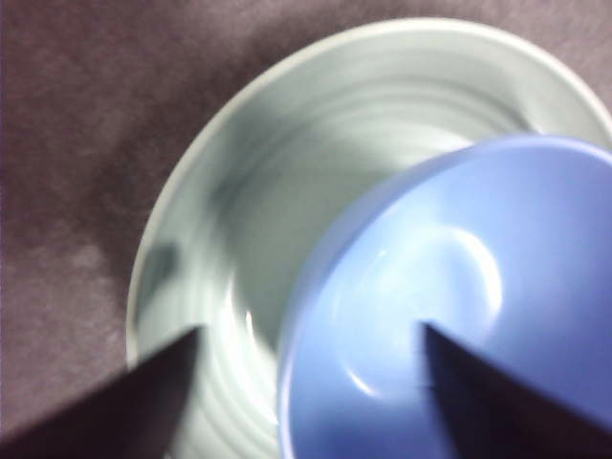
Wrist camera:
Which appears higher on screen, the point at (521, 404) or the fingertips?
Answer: the fingertips
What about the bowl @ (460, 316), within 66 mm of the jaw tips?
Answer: no
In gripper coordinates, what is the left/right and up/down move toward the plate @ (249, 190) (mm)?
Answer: left: 23 mm and up: 31 mm
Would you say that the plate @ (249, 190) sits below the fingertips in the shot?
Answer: no
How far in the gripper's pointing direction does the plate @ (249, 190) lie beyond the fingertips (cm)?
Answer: 4.1 cm
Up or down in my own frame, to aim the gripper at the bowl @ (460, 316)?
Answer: down
